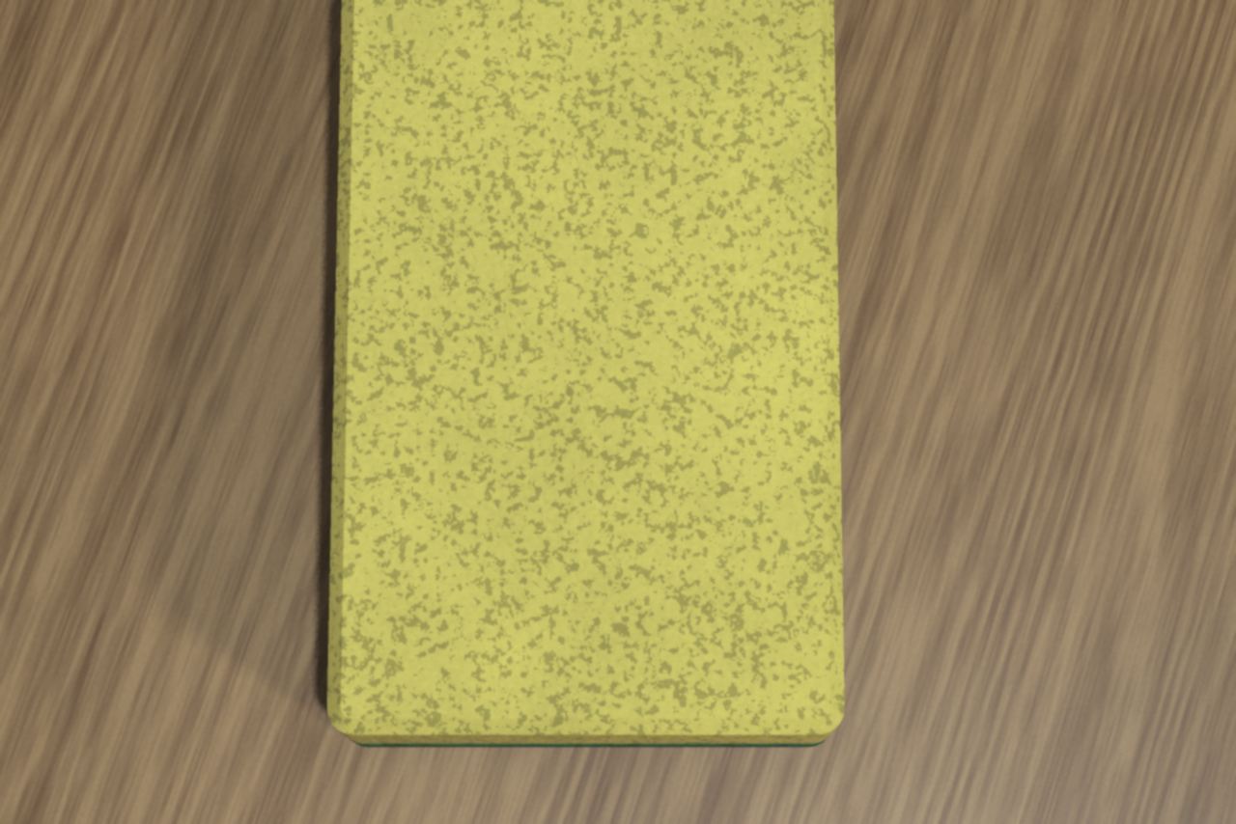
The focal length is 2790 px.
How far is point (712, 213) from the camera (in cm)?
39.1
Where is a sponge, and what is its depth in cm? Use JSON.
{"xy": [586, 376], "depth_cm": 38.6}
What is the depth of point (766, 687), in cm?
37.8
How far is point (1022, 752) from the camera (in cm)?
40.2
